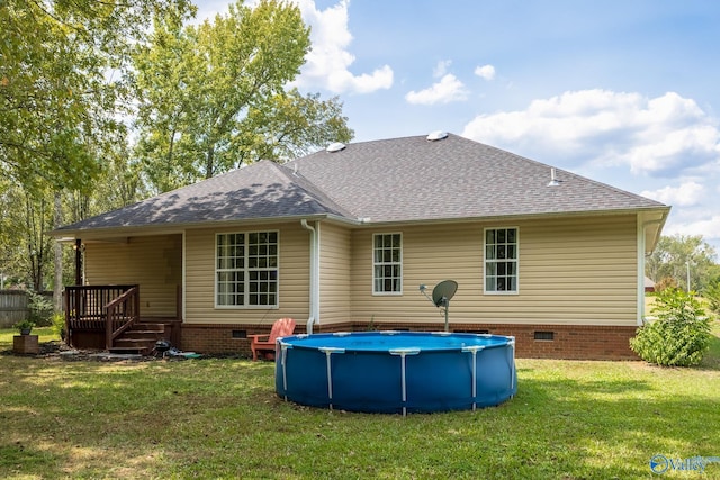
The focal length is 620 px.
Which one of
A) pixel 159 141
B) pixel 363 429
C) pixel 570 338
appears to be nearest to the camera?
pixel 363 429

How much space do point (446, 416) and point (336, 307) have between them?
7155 millimetres

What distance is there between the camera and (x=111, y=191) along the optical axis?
112ft

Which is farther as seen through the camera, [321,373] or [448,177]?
[448,177]

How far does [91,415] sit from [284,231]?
22.2 ft

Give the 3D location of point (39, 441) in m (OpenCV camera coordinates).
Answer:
(-3.21, 2.02, 6.19)

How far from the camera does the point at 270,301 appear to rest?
13750 millimetres

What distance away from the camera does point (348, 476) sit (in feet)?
16.0

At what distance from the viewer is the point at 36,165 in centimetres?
1122

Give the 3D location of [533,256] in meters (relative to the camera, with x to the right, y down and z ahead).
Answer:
(3.73, 0.36, 13.25)

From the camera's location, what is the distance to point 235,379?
10.1m

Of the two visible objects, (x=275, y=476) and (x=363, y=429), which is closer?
(x=275, y=476)

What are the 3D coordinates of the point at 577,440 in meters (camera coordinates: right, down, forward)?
(2.11, 1.94, 5.98)

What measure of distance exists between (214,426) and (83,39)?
33.8 ft

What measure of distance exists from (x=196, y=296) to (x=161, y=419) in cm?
742

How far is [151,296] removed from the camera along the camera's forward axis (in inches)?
667

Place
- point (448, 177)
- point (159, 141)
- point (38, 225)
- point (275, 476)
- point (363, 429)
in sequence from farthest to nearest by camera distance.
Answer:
1. point (38, 225)
2. point (159, 141)
3. point (448, 177)
4. point (363, 429)
5. point (275, 476)

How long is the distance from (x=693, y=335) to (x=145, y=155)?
23866 millimetres

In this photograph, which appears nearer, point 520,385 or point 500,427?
point 500,427

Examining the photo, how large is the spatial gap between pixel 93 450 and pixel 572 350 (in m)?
9.92

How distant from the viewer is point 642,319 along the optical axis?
1249cm

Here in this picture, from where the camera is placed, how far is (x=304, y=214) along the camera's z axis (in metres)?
12.7

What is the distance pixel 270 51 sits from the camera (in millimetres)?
29984
